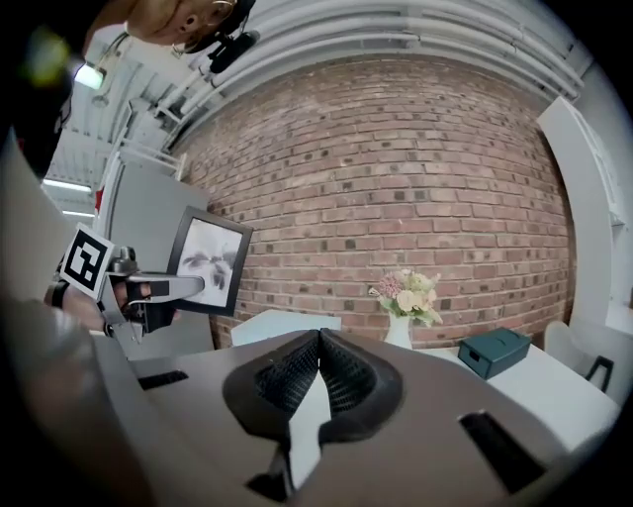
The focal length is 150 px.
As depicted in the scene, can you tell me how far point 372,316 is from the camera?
54.8 cm

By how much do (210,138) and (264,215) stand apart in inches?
43.89

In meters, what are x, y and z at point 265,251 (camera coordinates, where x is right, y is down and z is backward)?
(-0.260, -0.020, -0.702)

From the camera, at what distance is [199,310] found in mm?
201

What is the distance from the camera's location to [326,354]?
94 mm

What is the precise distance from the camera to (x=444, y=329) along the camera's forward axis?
45.5 centimetres

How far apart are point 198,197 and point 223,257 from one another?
82.1 centimetres

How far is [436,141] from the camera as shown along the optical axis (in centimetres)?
47.1

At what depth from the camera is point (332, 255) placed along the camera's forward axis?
1.973ft

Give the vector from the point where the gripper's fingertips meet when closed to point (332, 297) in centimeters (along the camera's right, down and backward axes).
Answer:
(6.3, 12.0, -49.1)

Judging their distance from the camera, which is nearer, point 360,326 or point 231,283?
point 231,283

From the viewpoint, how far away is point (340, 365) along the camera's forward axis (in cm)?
7.8

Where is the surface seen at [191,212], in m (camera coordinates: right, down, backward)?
(-0.199, -0.067, -0.187)

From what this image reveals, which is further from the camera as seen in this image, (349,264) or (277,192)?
(277,192)

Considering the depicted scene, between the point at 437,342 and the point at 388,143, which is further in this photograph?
the point at 388,143

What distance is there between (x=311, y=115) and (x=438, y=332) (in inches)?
47.89

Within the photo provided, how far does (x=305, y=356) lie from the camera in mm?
85

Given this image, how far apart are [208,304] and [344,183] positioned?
2.025ft

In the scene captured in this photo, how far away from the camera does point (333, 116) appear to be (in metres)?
0.615

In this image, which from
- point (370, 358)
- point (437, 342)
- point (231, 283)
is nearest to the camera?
point (370, 358)

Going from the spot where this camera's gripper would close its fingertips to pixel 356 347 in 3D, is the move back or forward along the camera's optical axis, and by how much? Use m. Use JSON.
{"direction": "back", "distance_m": 0.028}

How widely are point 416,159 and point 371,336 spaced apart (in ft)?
2.484

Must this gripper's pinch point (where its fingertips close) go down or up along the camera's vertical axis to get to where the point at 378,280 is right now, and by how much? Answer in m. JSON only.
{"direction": "down", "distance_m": 0.045}

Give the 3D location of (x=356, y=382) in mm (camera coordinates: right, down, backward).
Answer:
(20, 67, -63)

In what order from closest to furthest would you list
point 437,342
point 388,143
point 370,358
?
point 370,358 < point 437,342 < point 388,143

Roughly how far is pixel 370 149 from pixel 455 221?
18.36 inches

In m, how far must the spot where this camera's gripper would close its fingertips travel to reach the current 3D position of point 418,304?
0.292
